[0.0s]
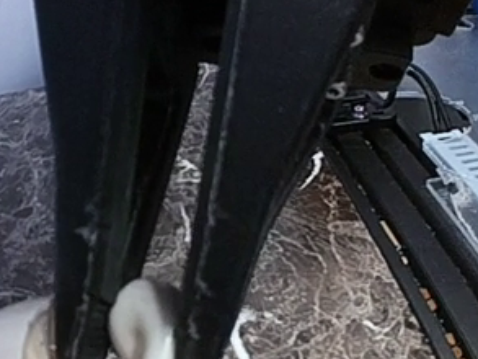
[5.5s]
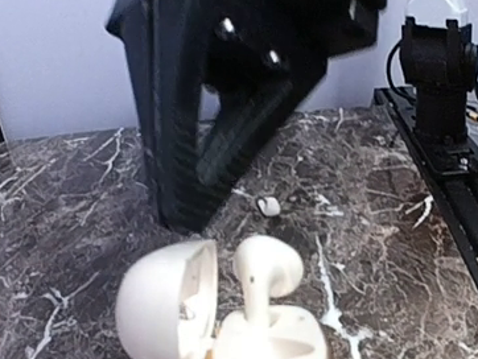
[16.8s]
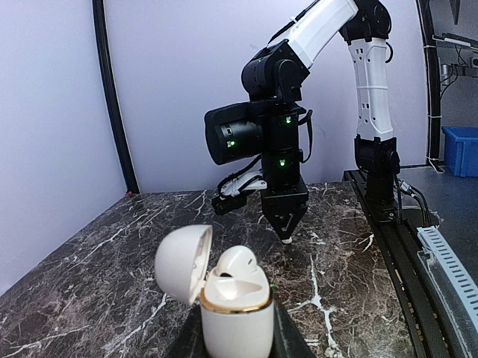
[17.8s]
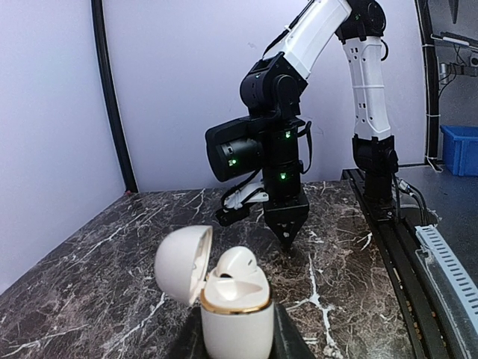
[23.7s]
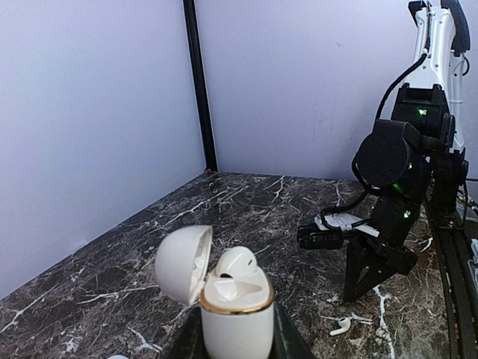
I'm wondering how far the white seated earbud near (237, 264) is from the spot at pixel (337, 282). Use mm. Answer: 318 mm
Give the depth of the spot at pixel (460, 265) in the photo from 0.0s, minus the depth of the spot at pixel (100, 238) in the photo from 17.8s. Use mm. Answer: -219 mm
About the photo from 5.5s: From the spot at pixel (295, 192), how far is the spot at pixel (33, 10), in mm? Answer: 575 mm
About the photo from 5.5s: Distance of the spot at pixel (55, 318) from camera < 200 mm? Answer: no
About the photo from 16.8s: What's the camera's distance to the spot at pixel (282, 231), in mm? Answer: 394 mm
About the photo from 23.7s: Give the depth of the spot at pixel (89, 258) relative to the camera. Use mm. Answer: 475 mm
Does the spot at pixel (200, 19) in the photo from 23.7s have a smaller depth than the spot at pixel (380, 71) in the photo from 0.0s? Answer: no
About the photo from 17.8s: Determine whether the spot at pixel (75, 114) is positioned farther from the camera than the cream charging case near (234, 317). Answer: yes
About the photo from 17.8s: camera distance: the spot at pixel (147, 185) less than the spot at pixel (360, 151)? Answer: no
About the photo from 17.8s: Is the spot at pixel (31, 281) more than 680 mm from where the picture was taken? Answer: no
